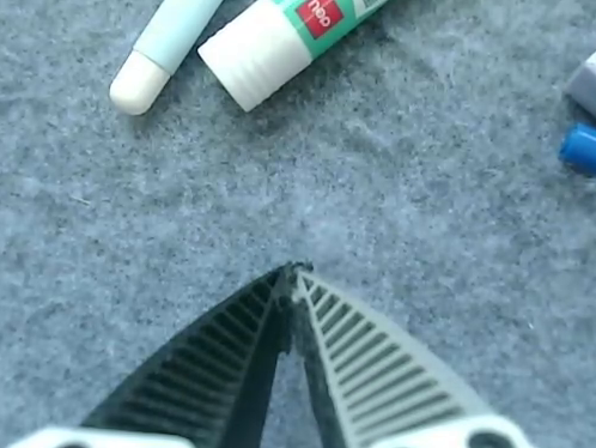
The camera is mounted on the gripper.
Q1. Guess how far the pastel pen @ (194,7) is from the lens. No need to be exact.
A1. 139 mm.

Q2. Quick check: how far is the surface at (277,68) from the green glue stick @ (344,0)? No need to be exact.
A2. 22 mm.

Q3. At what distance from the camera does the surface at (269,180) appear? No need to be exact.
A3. 140 mm.

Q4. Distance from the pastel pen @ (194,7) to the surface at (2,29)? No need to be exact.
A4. 60 mm.

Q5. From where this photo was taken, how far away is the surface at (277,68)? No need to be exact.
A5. 127 mm.

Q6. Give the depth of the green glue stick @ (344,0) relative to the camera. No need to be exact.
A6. 123 mm.

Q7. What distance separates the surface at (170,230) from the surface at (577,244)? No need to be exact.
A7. 101 mm.

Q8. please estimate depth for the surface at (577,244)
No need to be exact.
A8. 128 mm.

